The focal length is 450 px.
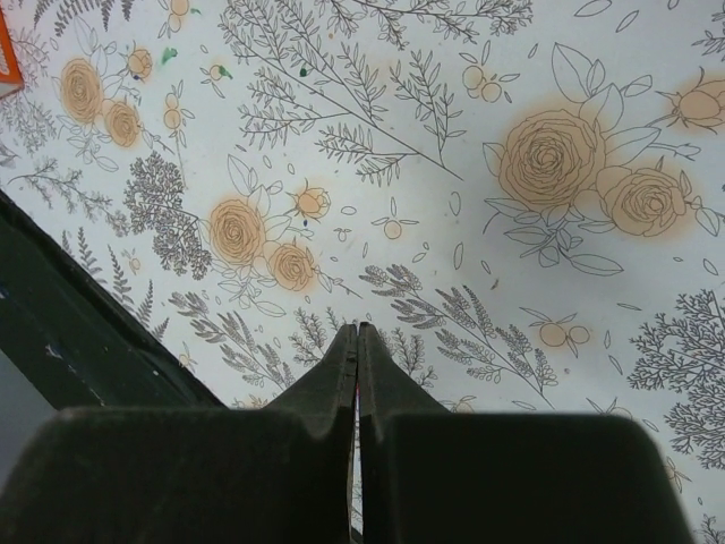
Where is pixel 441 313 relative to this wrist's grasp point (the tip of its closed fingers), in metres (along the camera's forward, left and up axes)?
(0.072, -0.040, 0.001)

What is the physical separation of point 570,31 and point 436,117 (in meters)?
0.061

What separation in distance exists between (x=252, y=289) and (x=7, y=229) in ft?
0.817

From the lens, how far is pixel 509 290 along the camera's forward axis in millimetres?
206

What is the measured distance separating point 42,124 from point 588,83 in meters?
0.344

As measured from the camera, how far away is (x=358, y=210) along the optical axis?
8.94 inches

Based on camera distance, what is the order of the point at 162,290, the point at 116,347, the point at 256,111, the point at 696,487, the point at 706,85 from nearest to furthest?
the point at 706,85 < the point at 696,487 < the point at 256,111 < the point at 162,290 < the point at 116,347

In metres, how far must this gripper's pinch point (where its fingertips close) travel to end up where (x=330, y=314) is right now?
0.100

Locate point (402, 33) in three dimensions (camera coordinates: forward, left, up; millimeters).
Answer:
(199, -18, 110)

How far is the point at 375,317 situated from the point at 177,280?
0.140m

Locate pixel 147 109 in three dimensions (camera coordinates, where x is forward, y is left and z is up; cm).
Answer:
(26.8, 13.1, 10.2)

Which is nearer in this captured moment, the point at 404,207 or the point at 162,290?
the point at 404,207

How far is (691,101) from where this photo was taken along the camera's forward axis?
163mm

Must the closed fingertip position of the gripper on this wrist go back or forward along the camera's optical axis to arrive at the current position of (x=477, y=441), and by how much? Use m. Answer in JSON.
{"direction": "back", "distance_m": 0.117}

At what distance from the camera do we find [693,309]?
0.177 meters

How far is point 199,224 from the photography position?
271mm

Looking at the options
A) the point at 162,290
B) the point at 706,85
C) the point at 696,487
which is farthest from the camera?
the point at 162,290

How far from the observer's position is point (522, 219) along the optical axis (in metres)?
0.196

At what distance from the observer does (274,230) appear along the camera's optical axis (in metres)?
0.250

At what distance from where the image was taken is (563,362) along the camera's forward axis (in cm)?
20.2

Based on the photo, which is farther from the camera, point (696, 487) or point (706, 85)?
point (696, 487)

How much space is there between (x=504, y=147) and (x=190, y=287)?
205 mm

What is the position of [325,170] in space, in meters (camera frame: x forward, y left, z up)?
(0.229, 0.019, 0.055)

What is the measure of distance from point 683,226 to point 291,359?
0.204m

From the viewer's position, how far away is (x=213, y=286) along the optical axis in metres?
0.278

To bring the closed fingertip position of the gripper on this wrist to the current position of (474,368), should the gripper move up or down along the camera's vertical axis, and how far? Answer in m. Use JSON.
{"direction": "down", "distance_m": 0.027}

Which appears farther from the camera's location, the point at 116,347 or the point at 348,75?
the point at 116,347
